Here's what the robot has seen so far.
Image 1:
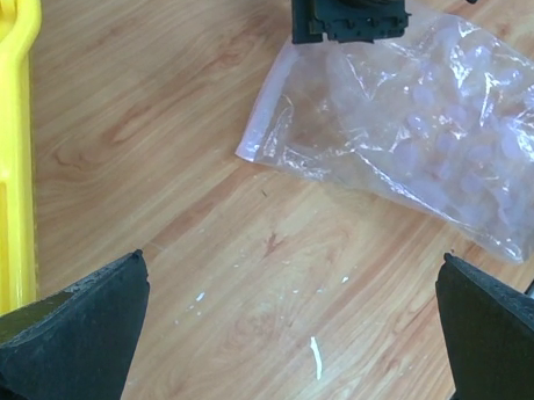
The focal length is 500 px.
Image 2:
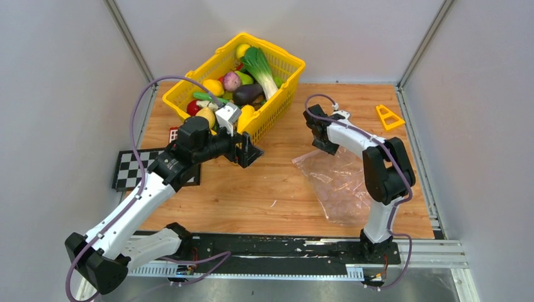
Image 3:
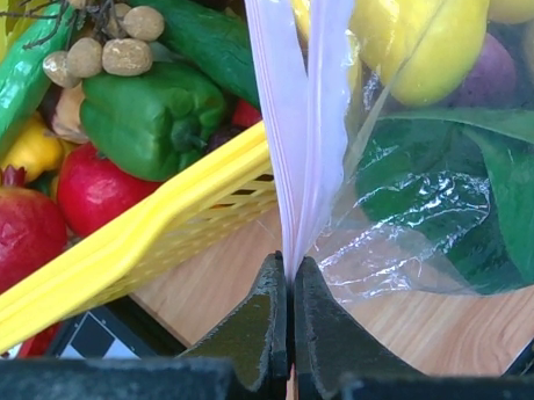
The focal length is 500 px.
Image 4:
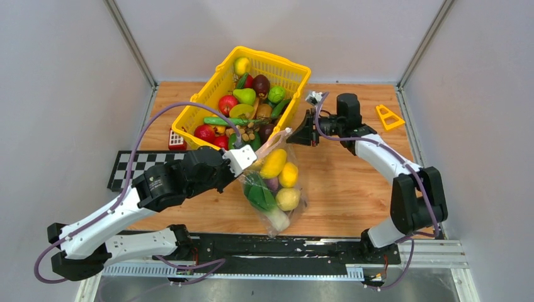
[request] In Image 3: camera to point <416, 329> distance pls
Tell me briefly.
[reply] The distance between the lens and point <416, 329> is 14.8 inches.
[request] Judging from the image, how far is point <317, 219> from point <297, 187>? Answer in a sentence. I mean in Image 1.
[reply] The vector from point <317, 219> to point <297, 187> has a length of 1.4 inches.
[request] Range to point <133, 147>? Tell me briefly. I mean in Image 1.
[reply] The camera depth at point <133, 147> is 17.0 inches.
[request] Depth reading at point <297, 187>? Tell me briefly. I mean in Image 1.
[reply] Point <297, 187> sits 18.0 inches from the camera.
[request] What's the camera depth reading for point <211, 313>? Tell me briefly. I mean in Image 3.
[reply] The camera sees point <211, 313> at a depth of 17.3 inches.
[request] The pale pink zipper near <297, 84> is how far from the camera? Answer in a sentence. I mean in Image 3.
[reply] The camera is separated from the pale pink zipper near <297, 84> by 5.7 inches.
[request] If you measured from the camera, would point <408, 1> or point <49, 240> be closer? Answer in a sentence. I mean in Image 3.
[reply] Comparing point <408, 1> and point <49, 240>, the smaller distance from the camera belongs to point <408, 1>.
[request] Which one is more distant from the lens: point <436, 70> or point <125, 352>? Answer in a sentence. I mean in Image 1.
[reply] From the camera's viewpoint, the farther of point <436, 70> and point <125, 352> is point <436, 70>.
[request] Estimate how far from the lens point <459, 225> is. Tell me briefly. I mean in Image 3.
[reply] In camera coordinates, point <459, 225> has a depth of 6.8 inches.
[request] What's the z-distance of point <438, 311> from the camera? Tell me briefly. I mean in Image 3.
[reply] The camera sees point <438, 311> at a depth of 14.6 inches.
